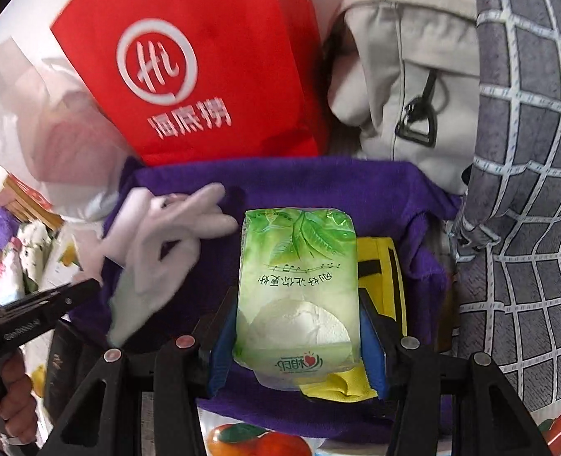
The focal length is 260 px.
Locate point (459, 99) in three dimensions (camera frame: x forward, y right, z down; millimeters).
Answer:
(130, 124, -92)

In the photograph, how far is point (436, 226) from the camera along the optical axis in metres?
0.188

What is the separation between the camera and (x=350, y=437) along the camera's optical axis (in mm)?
100

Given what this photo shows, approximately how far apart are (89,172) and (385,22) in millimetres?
354

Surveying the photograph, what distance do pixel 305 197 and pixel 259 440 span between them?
20.8 cm

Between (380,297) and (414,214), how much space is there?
66 millimetres

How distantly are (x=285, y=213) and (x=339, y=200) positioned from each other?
0.098 meters

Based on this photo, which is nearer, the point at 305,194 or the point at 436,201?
the point at 436,201

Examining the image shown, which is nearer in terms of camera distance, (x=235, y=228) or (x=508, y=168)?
(x=508, y=168)

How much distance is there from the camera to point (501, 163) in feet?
0.315

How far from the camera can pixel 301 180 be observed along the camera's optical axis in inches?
8.82

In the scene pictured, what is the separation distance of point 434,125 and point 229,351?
194mm

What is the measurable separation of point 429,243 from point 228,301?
0.167 meters

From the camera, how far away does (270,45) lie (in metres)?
0.143

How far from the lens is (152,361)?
7.0 centimetres

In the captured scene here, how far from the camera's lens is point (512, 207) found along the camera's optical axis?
0.115m

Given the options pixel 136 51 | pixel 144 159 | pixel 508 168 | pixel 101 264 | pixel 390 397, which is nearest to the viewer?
pixel 390 397

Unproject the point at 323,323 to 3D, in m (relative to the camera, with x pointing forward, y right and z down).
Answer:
(0.094, 0.017, 0.037)

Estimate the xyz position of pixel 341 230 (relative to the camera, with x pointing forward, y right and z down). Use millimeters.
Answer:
(122, 30, 1)

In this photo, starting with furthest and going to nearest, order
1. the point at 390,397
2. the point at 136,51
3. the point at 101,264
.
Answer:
the point at 101,264 > the point at 136,51 > the point at 390,397

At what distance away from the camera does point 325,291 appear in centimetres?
10.1

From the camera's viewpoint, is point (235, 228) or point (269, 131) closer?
point (269, 131)

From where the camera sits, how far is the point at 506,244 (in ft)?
0.446
